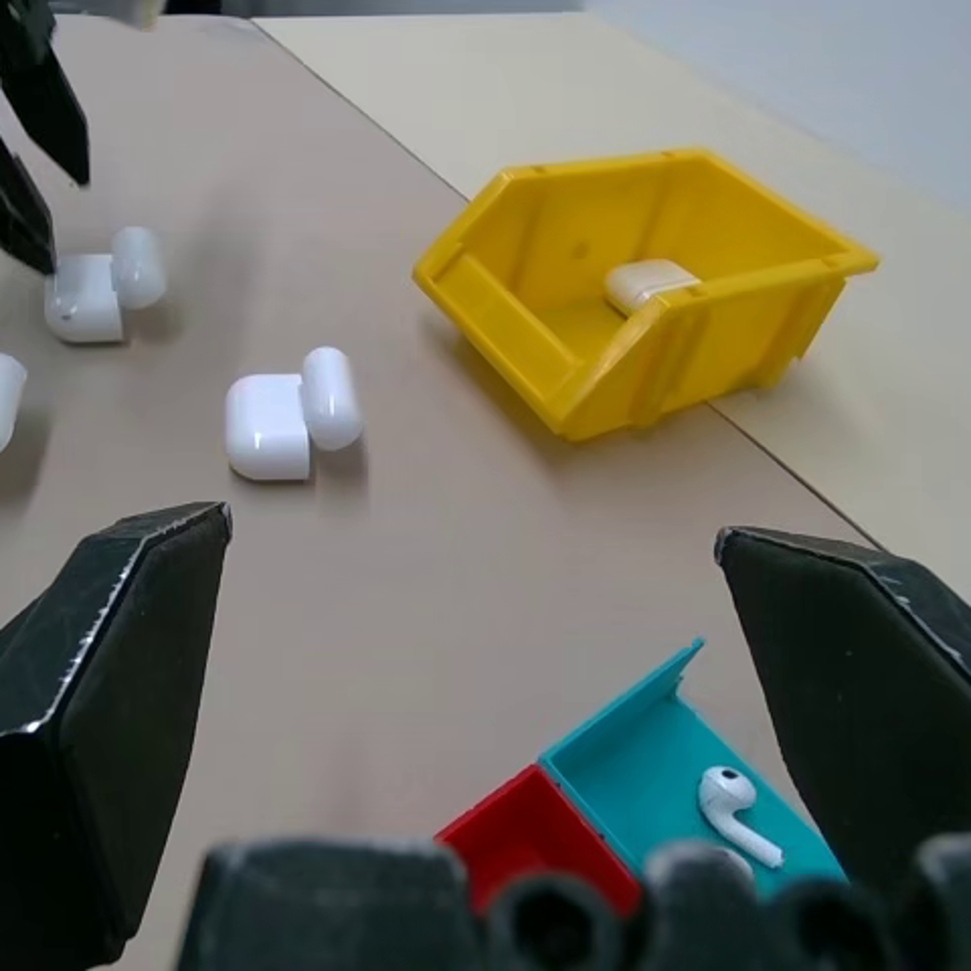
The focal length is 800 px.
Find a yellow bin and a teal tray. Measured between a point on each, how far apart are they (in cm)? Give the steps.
Yellow bin: pixel (591, 363), depth ~ 29.8 cm
Teal tray: pixel (632, 763), depth ~ 22.7 cm
Gap in the image plane ~ 12.5 cm
Depth gap = 29.8 - 22.7 = 7.1 cm
Straight-line distance = sqrt(gap in the image plane**2 + depth gap**2) = sqrt(12.5**2 + 7.1**2) = 14.4 cm
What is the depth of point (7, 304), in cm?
34.0
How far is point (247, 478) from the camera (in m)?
0.291
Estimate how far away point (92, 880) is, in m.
0.062
